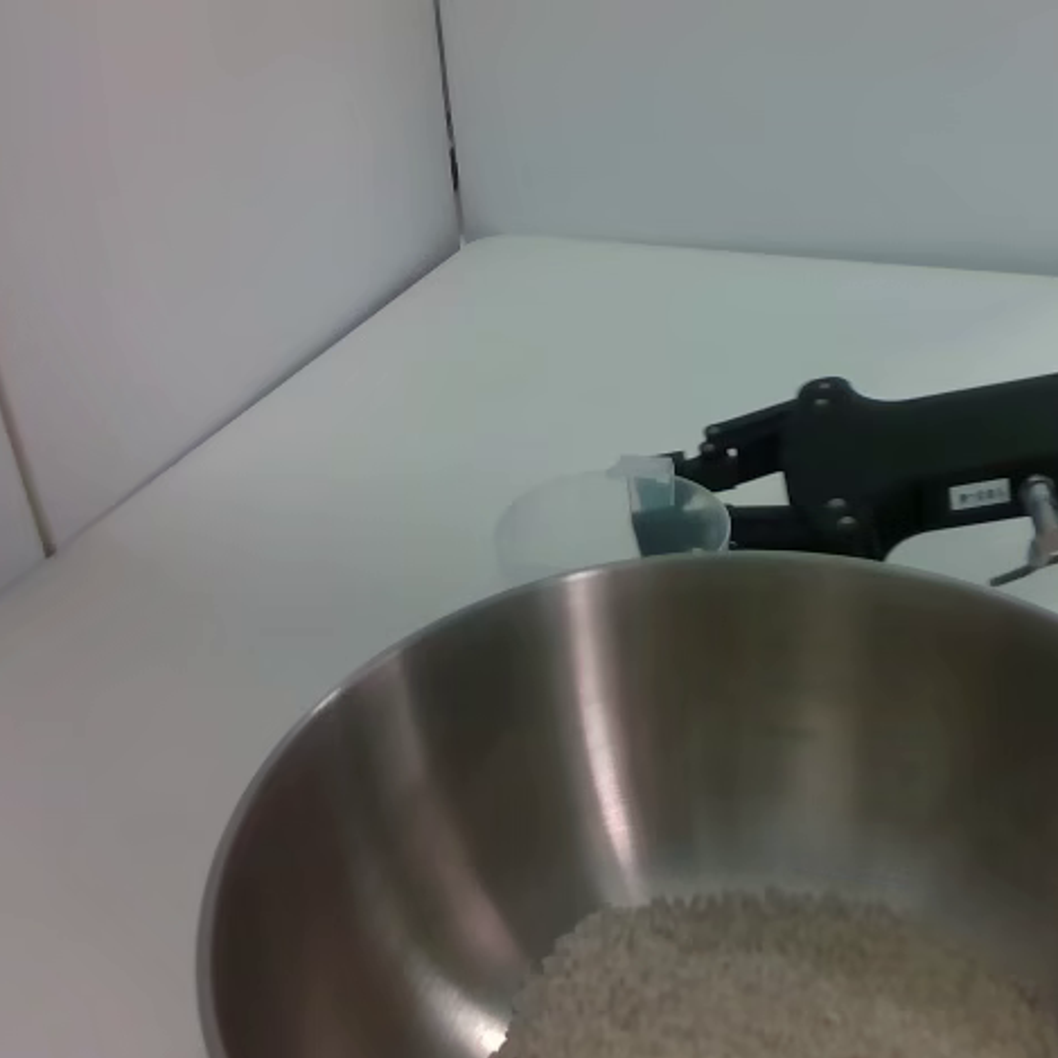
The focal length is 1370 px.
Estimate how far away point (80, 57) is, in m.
0.530
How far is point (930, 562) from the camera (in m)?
0.524
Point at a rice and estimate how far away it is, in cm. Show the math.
Location: (738, 986)
Edge pixels: (524, 986), (1020, 986)
Apparent span = 1020 − 524 = 496 px
Actual span ≈ 12.5 cm
Distance = focal length × actual span ÷ apparent span = 1370 × 12.5 ÷ 496 = 34.5 cm
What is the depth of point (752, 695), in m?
0.382
